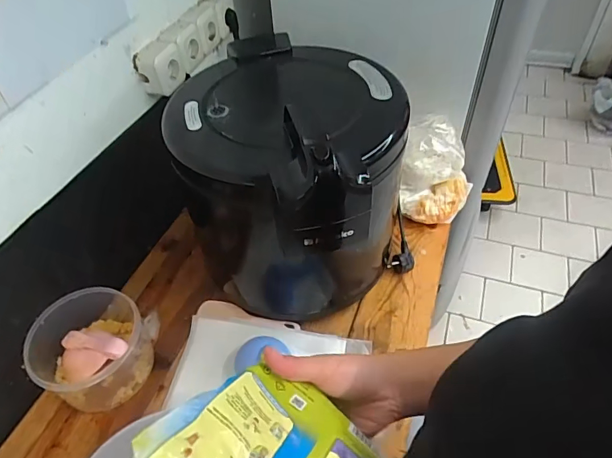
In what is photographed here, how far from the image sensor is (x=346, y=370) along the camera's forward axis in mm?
348

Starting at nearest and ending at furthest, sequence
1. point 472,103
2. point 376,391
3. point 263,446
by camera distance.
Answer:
point 263,446
point 376,391
point 472,103

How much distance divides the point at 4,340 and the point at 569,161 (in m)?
2.134

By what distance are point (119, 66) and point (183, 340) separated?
515 mm

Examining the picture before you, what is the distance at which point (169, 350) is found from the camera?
79.3cm

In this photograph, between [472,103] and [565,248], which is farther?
[565,248]

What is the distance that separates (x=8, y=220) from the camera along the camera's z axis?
0.623 metres

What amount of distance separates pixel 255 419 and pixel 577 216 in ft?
6.339

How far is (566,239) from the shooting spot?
1.795 m

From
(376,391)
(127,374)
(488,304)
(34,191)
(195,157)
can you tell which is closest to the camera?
(376,391)

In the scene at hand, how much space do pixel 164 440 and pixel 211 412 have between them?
0.034 meters

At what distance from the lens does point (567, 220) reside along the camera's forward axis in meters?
1.844

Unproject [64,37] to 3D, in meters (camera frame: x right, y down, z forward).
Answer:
(-0.374, -0.296, 0.667)

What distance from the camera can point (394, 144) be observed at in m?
0.599

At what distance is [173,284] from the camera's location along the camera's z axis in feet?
2.780

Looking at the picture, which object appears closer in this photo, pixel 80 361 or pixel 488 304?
pixel 80 361

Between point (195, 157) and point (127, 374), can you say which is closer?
point (195, 157)

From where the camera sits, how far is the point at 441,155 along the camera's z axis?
2.920 feet

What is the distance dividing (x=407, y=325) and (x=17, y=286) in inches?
25.61

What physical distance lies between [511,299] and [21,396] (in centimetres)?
154.7

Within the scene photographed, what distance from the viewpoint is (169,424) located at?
245 mm

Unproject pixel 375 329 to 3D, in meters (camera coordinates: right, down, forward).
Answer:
(0.122, 0.177, 0.787)

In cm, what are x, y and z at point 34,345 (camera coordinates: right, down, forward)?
(-45.2, 19.4, 71.9)
